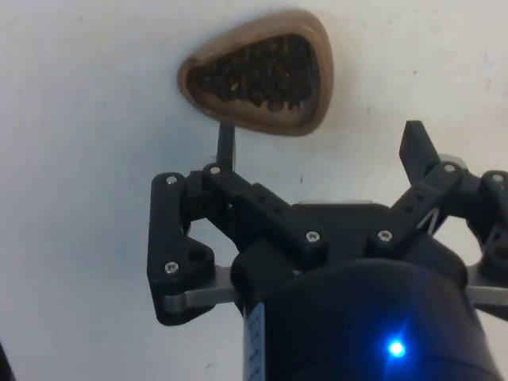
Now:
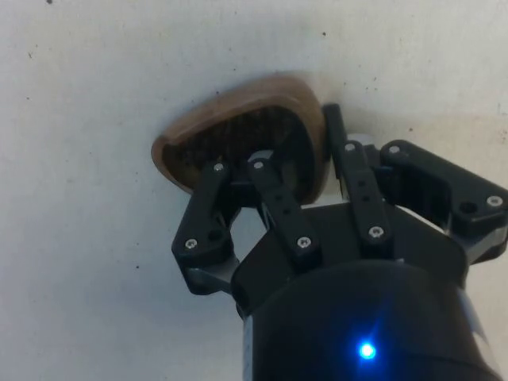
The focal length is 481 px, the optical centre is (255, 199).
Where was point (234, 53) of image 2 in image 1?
out of view
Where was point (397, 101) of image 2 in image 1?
[404, 45]
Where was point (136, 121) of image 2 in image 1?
[171, 40]
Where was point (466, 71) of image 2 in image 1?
[464, 23]
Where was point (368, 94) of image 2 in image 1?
[382, 36]
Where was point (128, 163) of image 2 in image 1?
[156, 82]
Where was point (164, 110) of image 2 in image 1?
[200, 33]
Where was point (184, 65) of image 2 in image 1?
out of view
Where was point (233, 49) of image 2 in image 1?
out of view
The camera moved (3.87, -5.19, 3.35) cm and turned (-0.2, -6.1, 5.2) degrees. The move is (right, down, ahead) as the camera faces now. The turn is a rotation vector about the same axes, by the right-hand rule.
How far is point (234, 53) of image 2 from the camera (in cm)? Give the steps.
Match in image 1: out of view, so can't triangulate
Depth by eye ≈ 24.0 cm
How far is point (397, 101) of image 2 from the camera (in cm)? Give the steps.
Match in image 1: (404, 45)
Lens distortion: small
Corrected for the turn = (404, 45) rotated by (0.2, 6.1, -5.2) degrees = (447, 21)
Parallax in y = 21 − 101 = -80 px
Pixels from centre = 21 − 199 = -178 px
Depth = (focal length × move down − pixels from centre × move ahead) / parallax = (481 × (-5.19) − (-178) × 3.35) / (-80) = (-2496.39 − (-596.3)) / (-80) = -1900.09 / (-80) = 23.8 cm
